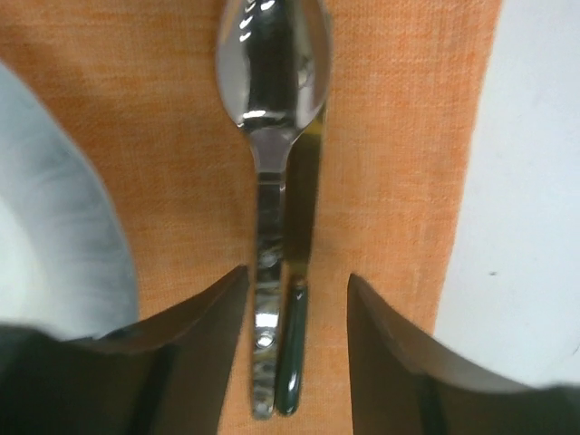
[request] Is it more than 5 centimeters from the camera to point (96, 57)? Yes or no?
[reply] yes
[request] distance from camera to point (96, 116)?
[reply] 12.5 centimeters
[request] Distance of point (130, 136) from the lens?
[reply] 13.1 centimeters
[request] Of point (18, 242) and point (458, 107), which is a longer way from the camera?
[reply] point (458, 107)
